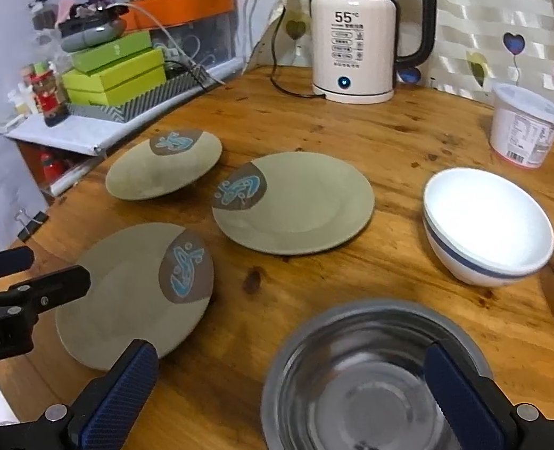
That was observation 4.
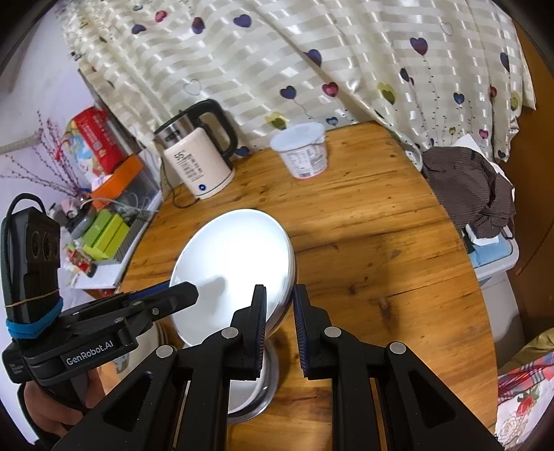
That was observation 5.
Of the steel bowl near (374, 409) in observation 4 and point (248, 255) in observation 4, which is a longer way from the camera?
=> Looking at the steel bowl near (374, 409) in observation 4 and point (248, 255) in observation 4, the one further back is point (248, 255) in observation 4.
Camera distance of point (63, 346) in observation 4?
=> The camera sees point (63, 346) in observation 4 at a depth of 222 millimetres.
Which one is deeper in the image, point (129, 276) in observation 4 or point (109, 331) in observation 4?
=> Looking at point (109, 331) in observation 4 and point (129, 276) in observation 4, the one further back is point (129, 276) in observation 4.
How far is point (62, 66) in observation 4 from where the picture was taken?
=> The distance from the camera to point (62, 66) in observation 4 is 676 millimetres.
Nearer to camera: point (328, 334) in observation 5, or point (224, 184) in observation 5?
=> In the comparison between point (328, 334) in observation 5 and point (224, 184) in observation 5, the closer to the camera is point (328, 334) in observation 5.
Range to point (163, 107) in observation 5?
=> The range from the camera to point (163, 107) in observation 5 is 531 millimetres.
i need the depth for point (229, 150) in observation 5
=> The estimated depth of point (229, 150) in observation 5 from the camera is 531 millimetres.
